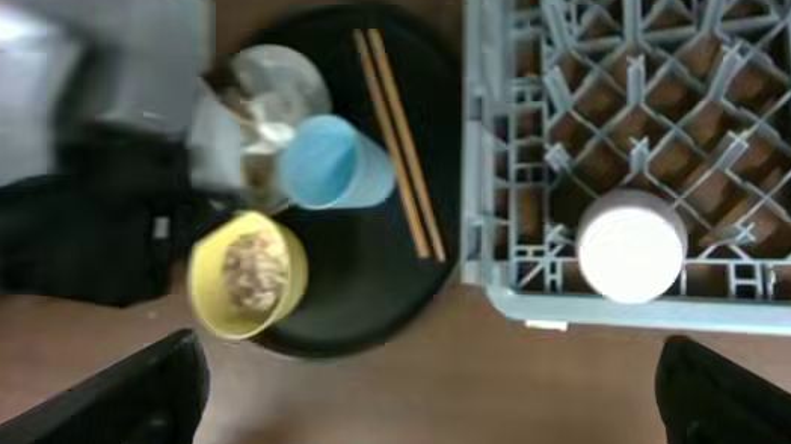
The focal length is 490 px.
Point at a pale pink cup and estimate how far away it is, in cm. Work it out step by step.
Location: (630, 248)
Edge pixels: (590, 206), (671, 286)
Span in the image = √((671 - 590)² + (286 - 206)²) = 114 px
Actual span ≈ 6.3 cm
Distance from the camera = focal length · actual span / span in the image = 490 · 6.3 / 114 = 27.1 cm
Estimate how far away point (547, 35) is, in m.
0.418
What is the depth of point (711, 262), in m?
0.343
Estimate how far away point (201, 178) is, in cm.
55.8
